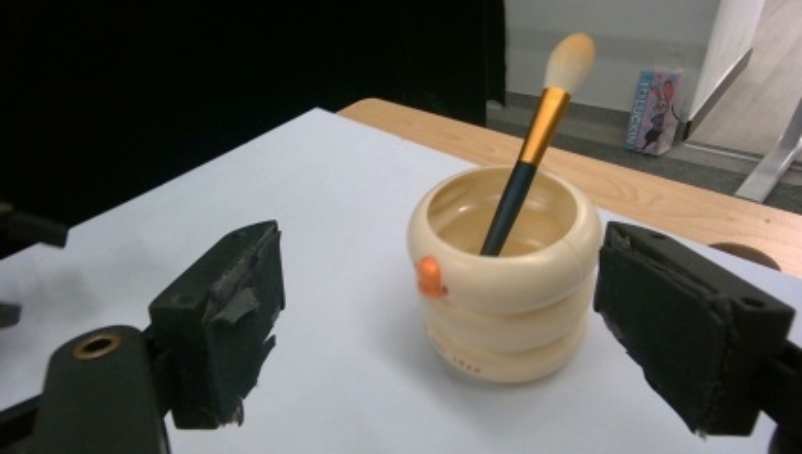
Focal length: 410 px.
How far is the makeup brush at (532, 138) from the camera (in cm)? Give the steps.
True size ~ 11.5 cm
Edges: (492, 221), (584, 35)
Size in pixels = sqrt((584 - 492)**2 + (221 - 35)**2) = 208 px
Depth = focal length * true size / size in pixels = 410 * 11.5 / 208 = 22.7 cm
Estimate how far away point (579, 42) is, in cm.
22.6
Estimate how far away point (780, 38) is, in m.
1.947
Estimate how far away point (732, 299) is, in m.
0.063
